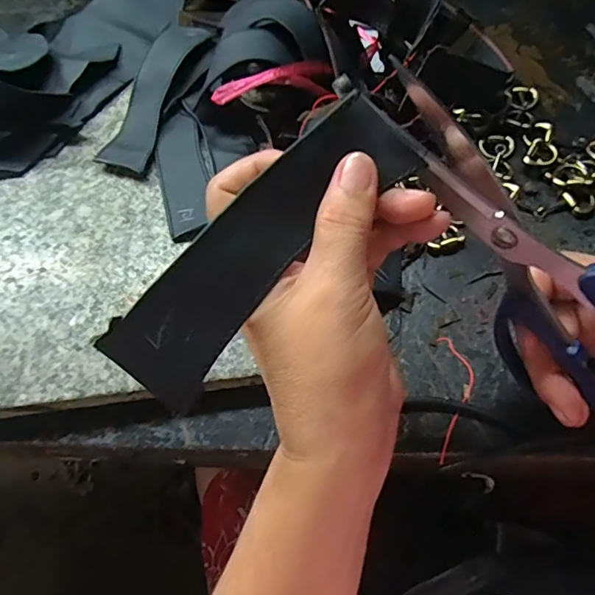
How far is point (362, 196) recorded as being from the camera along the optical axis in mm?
185

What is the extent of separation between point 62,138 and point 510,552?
424 mm

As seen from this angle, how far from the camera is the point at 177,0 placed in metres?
0.417

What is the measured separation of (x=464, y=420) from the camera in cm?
27.5

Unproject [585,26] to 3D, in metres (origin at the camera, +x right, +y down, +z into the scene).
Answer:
(0.240, -0.225, 0.411)

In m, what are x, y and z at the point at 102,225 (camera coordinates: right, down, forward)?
(-0.128, -0.047, 0.324)

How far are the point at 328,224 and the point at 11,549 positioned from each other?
1.057m

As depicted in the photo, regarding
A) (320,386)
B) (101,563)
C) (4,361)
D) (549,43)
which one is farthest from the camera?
(101,563)

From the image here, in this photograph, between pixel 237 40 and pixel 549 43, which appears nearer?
pixel 237 40

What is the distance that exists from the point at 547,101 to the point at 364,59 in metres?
0.145

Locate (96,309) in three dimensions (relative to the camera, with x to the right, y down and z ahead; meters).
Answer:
(-0.121, 0.007, 0.297)

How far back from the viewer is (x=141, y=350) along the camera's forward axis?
0.173 metres

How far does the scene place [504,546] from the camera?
33.6cm

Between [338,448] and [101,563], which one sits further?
[101,563]

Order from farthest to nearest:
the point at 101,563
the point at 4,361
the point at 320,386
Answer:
the point at 101,563, the point at 4,361, the point at 320,386

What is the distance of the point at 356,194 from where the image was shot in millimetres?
184

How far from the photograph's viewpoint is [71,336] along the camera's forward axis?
0.947ft

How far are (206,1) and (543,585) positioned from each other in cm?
51.8

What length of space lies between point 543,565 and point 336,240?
27.9cm

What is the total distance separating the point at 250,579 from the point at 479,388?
0.527ft

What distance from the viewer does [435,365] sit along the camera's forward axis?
29.0 cm

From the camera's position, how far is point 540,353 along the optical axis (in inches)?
9.19
